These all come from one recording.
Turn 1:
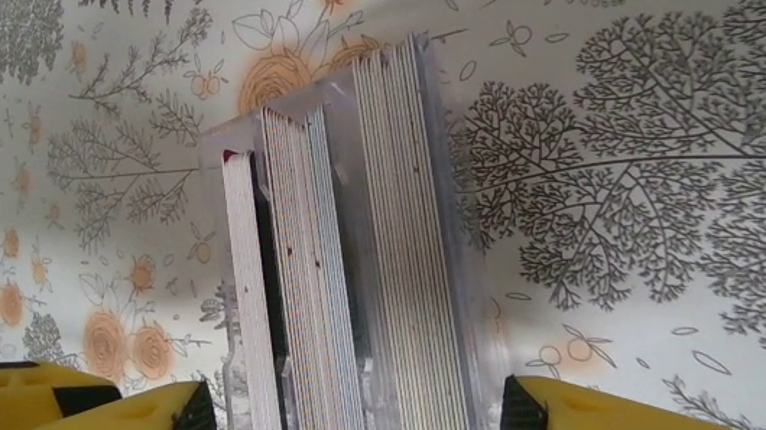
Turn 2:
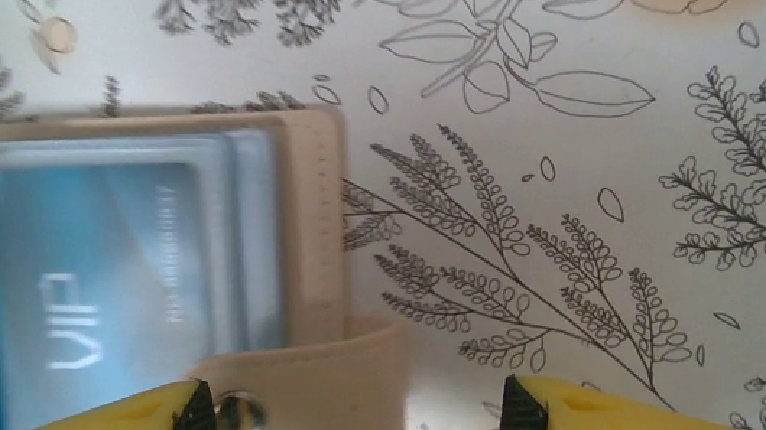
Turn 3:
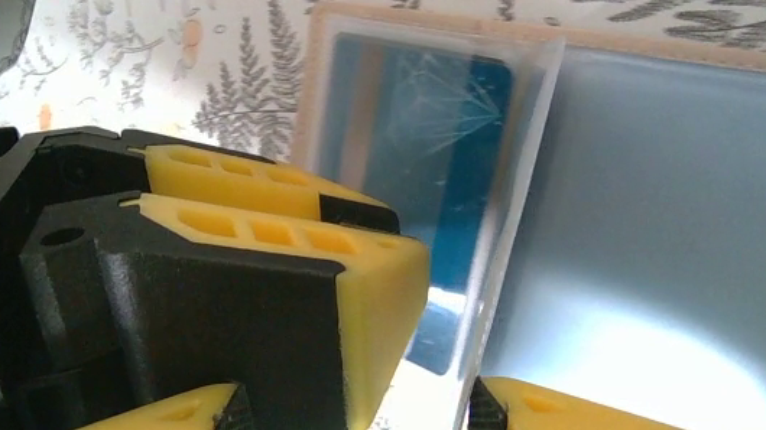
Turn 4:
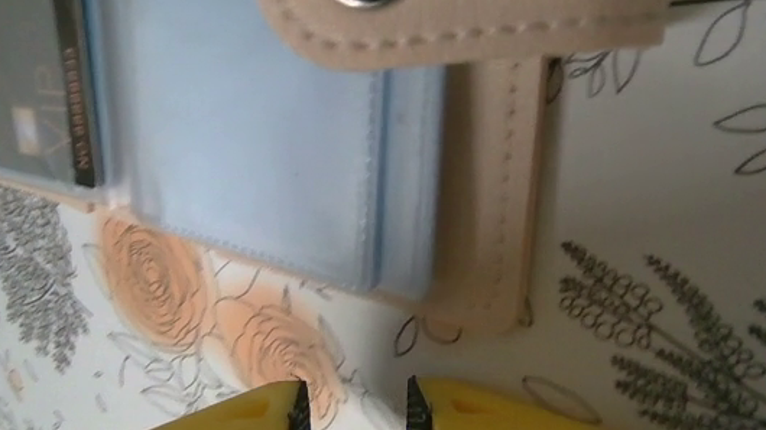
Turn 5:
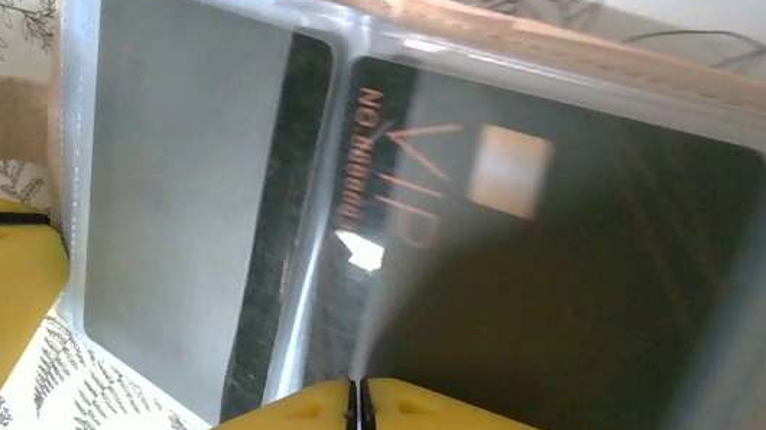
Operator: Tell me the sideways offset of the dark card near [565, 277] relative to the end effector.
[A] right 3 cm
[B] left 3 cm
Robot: [A] right 3 cm
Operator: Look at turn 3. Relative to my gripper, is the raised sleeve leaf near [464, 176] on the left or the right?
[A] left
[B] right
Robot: [B] right
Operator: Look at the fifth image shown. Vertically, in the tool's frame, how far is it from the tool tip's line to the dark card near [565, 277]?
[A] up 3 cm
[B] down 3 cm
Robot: [A] up 3 cm
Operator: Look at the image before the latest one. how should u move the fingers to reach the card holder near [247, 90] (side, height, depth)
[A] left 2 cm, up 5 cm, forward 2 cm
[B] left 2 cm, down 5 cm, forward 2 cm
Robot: [A] left 2 cm, up 5 cm, forward 2 cm
